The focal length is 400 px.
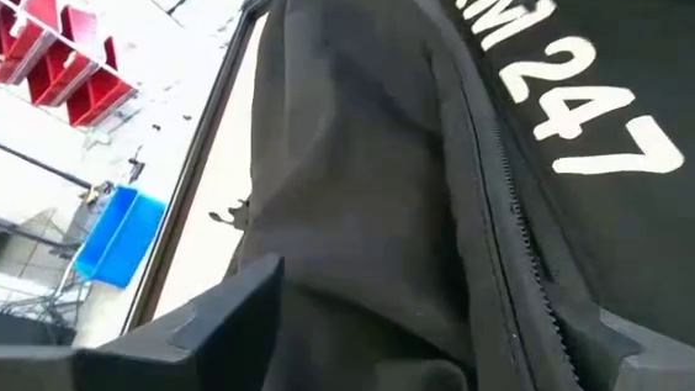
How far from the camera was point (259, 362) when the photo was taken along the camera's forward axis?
3.36 inches

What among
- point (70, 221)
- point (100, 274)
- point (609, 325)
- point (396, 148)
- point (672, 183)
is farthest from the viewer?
point (70, 221)

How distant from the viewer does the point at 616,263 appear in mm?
123

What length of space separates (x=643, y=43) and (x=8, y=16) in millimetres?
4083

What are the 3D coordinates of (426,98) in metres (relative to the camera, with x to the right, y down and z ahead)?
(0.037, -0.046, 0.188)

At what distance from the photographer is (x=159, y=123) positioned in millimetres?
3323

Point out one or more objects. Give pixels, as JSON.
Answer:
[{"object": "zipper", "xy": [504, 227]}]

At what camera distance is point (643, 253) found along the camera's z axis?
120mm

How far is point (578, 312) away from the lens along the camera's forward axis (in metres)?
0.071

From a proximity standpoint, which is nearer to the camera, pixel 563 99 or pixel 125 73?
pixel 563 99

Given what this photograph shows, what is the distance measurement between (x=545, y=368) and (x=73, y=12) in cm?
410.3

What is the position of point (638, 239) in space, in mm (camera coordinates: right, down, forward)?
(91, 14, 123)

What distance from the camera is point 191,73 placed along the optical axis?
3.430m

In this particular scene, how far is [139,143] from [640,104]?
3717mm

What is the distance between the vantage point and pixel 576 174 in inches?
5.68

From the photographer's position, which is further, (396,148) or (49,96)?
(49,96)

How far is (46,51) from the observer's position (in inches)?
128.28

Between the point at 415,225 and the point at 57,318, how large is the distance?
10.307 feet
